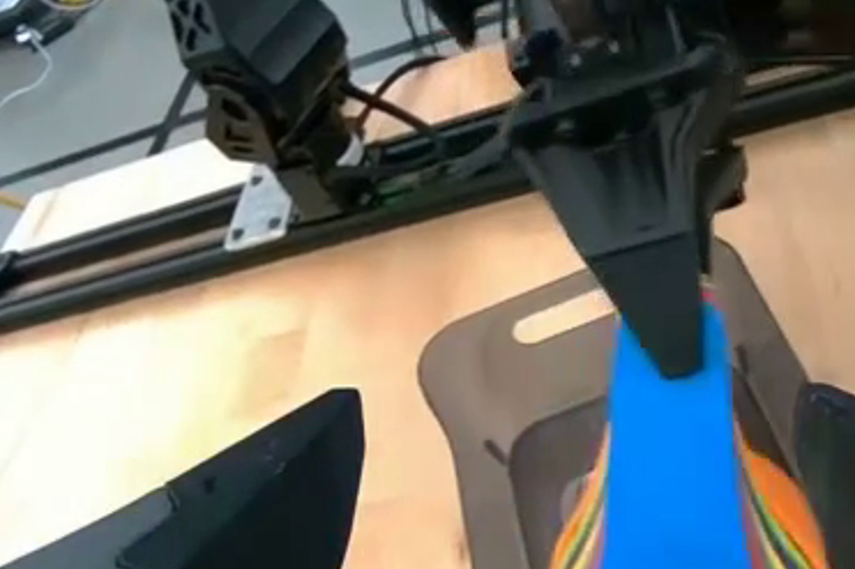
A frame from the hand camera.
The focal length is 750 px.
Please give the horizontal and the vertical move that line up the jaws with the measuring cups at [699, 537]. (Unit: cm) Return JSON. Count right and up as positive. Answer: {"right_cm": 3.8, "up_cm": -7.4}
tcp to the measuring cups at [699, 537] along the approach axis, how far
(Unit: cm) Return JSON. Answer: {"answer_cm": 6.8}
